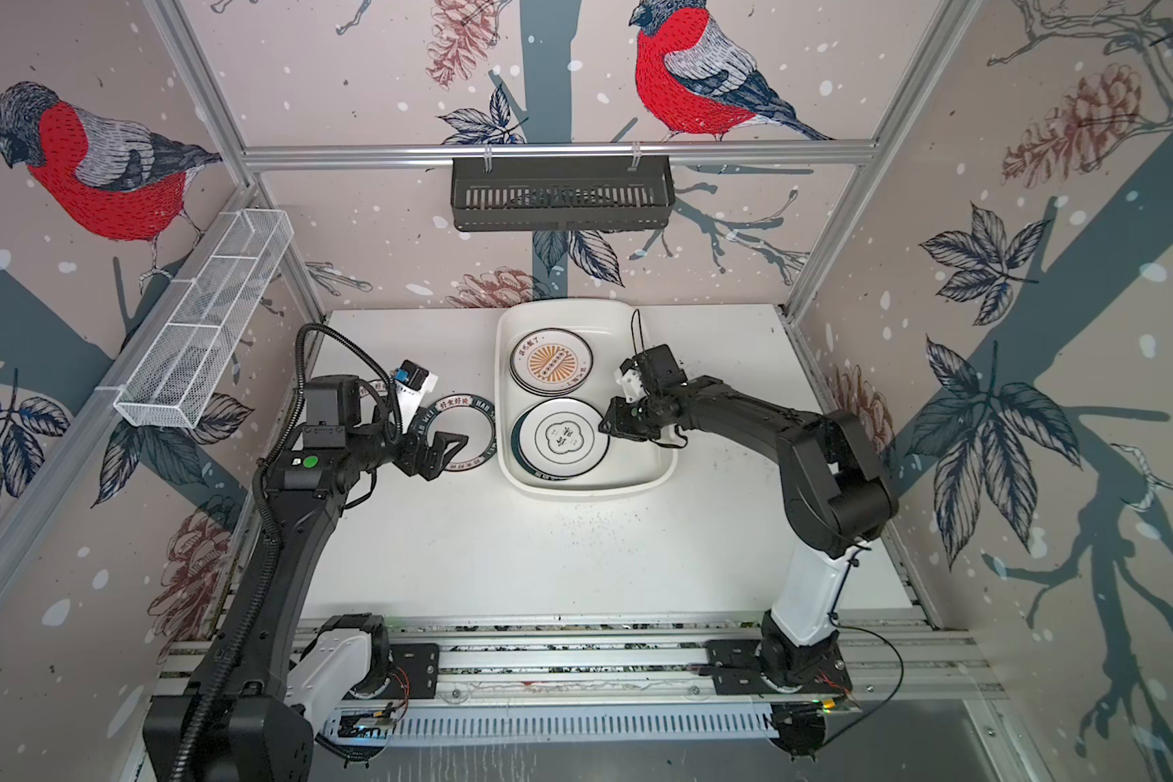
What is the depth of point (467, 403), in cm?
105.4
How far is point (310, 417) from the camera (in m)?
0.585
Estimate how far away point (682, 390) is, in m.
0.732
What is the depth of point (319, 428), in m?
0.585
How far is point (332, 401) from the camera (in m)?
0.581
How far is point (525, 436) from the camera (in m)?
0.989
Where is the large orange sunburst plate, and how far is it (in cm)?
(546, 362), 110.5 cm
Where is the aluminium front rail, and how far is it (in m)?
(585, 652), 0.779 m
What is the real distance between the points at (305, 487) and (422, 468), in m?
0.194
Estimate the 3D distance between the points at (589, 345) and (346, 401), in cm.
64.2
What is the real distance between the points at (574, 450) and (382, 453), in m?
0.425
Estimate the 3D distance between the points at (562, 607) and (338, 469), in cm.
47.8
